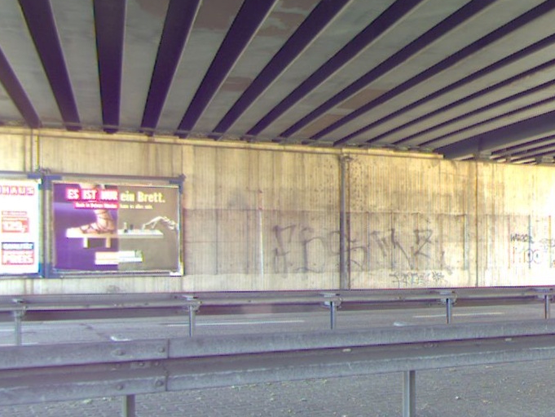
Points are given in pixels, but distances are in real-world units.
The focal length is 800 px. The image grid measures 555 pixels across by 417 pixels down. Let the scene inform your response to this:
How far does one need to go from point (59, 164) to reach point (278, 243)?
271 inches

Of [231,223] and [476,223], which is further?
[476,223]

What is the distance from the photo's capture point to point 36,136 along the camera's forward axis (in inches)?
972

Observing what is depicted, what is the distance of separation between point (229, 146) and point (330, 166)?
3477 mm

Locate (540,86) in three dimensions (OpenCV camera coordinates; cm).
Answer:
(628, -285, 1858)

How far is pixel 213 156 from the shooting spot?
26345 mm

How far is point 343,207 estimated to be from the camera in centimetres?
2779

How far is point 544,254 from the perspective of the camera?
30473mm

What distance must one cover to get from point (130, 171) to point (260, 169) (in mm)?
4167

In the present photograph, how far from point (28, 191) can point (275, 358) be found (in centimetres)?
2066

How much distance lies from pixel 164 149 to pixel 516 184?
525 inches

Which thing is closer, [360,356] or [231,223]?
[360,356]

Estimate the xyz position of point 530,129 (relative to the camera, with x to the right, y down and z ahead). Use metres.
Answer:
(8.46, -2.59, 26.08)

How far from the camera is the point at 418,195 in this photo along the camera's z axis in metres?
28.8

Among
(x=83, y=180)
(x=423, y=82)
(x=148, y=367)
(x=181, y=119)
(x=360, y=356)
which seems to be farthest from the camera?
(x=181, y=119)

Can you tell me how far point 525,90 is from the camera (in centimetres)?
1925

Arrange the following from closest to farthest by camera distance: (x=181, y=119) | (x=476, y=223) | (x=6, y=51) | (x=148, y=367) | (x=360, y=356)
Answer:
(x=148, y=367), (x=360, y=356), (x=6, y=51), (x=181, y=119), (x=476, y=223)

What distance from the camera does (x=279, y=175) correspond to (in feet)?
88.9

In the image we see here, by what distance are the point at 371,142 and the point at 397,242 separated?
140 inches

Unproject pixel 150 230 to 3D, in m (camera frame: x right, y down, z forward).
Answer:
(-3.73, 0.66, 25.58)

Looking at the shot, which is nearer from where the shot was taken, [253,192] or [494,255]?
[253,192]

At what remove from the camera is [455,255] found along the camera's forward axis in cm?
2918

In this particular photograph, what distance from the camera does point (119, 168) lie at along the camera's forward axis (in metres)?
25.4
